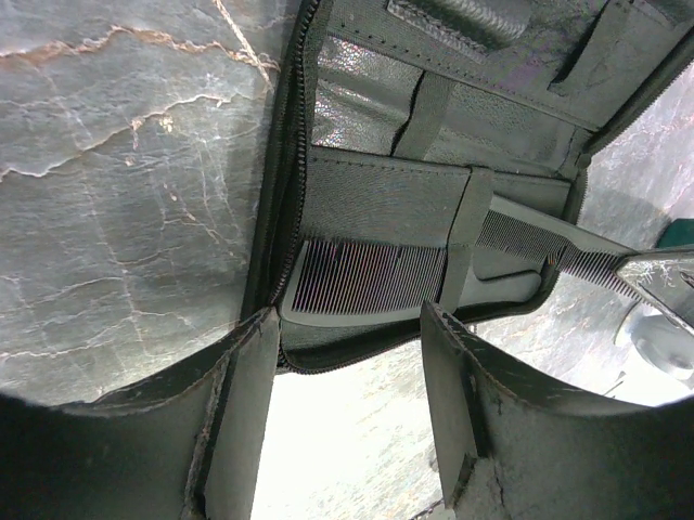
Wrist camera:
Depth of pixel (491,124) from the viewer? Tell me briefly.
Roughly 7.2 inches.
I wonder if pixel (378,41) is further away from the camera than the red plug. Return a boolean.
There isn't a red plug in this view.
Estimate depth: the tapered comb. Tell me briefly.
It's 9.7 inches away.
